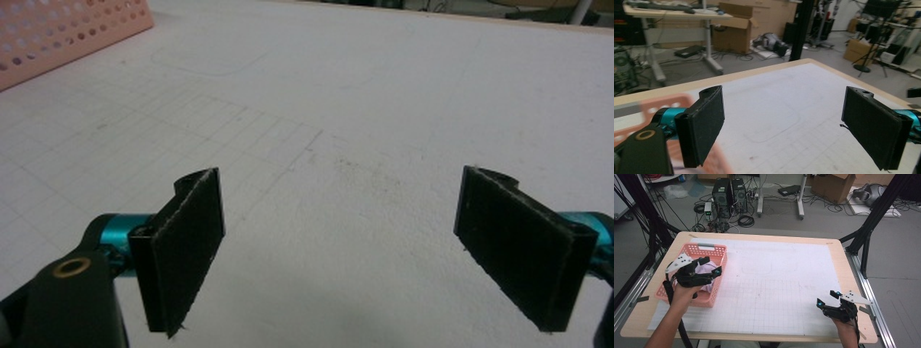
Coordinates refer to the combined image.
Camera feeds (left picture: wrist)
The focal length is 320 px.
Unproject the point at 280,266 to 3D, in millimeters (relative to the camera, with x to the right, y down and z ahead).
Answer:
(-13, 48, 165)

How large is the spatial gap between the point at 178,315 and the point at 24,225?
0.671 ft

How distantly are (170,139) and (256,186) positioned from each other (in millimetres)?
99

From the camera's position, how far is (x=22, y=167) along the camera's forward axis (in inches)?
9.86

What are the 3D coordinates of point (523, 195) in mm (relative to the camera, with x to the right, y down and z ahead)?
(54, 5, 78)

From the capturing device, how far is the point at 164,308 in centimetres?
6.6

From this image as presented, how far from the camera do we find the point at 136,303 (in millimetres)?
160

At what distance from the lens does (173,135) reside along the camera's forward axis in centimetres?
25.9

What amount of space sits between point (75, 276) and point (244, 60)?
32.9 centimetres

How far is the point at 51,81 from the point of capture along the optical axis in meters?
0.364

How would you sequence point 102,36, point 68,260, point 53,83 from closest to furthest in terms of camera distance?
point 68,260, point 53,83, point 102,36

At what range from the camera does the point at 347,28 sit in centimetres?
38.8

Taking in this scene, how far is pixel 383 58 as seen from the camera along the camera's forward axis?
31.9 cm

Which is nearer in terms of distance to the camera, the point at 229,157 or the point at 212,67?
the point at 229,157

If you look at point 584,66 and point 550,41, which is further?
point 550,41

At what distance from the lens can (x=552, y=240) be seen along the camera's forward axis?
0.214ft

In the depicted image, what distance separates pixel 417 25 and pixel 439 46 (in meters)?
0.060
